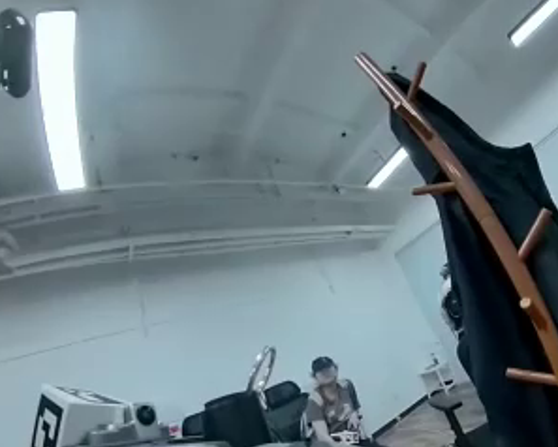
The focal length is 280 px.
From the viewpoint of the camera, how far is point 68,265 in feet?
8.169

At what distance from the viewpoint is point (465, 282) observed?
0.486 m

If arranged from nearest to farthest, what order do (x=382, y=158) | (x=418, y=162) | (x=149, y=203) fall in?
(x=418, y=162) → (x=149, y=203) → (x=382, y=158)

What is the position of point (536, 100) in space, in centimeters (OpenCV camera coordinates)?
(306.1, -179.0, 278.2)

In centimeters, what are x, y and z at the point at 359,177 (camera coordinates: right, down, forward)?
(123.4, -74.9, 444.1)

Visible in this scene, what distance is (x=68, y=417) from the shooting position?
14.1 cm

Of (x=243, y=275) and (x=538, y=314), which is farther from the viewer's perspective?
(x=243, y=275)

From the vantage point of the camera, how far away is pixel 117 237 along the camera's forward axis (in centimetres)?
294.0

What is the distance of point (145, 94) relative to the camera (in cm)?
261.3

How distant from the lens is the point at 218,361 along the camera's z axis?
272.7 centimetres

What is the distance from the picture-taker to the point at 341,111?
11.824 feet

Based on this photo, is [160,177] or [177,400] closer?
[177,400]

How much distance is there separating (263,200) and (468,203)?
3.546 meters

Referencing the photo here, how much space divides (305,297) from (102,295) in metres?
2.383

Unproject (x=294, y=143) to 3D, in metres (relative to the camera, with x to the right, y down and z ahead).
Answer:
(0.183, -1.047, 3.833)

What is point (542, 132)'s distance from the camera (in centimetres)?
274.8

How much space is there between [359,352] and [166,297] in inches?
99.09

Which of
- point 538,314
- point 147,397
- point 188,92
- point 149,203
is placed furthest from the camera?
point 149,203

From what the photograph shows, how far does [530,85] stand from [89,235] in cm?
539.9

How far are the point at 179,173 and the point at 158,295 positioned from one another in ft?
4.797

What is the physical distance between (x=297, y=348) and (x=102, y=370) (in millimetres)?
2125

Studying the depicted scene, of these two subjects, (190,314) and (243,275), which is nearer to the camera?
(190,314)

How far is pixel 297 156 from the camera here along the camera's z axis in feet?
13.337
